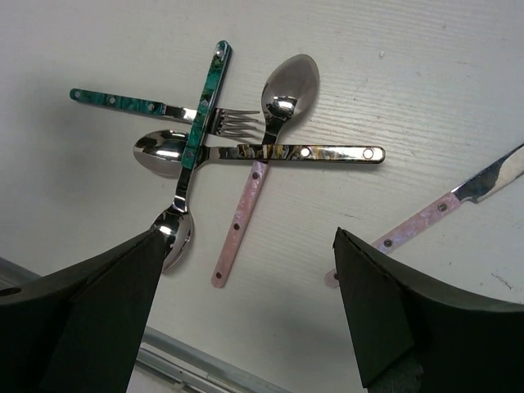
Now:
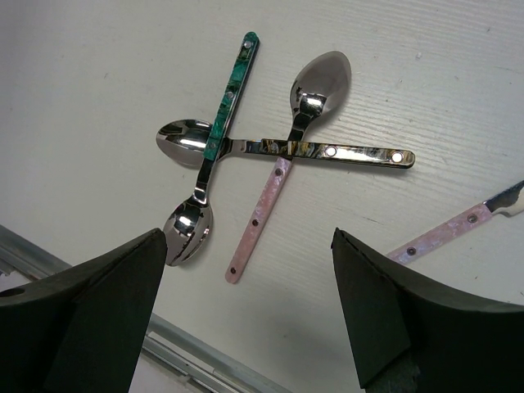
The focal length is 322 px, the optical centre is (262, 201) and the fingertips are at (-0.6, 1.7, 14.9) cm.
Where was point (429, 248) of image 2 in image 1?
[404, 239]
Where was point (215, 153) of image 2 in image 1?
[193, 161]
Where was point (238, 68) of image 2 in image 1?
[212, 77]
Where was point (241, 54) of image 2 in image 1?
[213, 63]
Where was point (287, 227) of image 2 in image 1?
[268, 228]
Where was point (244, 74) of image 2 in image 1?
[218, 83]
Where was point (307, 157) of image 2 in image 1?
[282, 159]
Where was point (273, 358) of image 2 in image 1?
[266, 358]
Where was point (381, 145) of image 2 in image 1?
[353, 142]
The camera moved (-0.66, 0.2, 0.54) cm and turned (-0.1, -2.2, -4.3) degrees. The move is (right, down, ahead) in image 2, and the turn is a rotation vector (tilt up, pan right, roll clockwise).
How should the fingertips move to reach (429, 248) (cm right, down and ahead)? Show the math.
Match in image 1: (404, 239)
Lens distortion: small, but the shift is too small to rely on once the turn is undone
Estimated depth ≈ 22.8 cm
Right of the camera ≈ 12.0 cm
Down from the camera ≈ 3.4 cm
Offset = (right, down, depth) - fingertips = (12.0, 3.4, 22.8) - (-0.6, 1.7, 14.9) = (12.6, 1.7, 7.9) cm
Between the fingers? no
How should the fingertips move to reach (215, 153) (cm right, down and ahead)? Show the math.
Match in image 1: (193, 161)
Lens distortion: small
Without the rotation = (193, 161) rotated by (0.1, 2.2, 4.3) degrees = (209, 156)
Disparity in x = 209 - 215 = -6 px, too small to triangulate
Estimated depth ≈ 27.6 cm
Right of the camera = (x - centre x) * depth / focal length = (215 - 262) * 27.6 / 322 = -4.0 cm
Down from the camera = (y - centre y) * depth / focal length = (153 - 201) * 27.6 / 322 = -4.1 cm
Offset = (right, down, depth) - fingertips = (-4.0, -4.1, 27.6) - (-0.6, 1.7, 14.9) = (-3.4, -5.8, 12.7) cm
Between the fingers? no
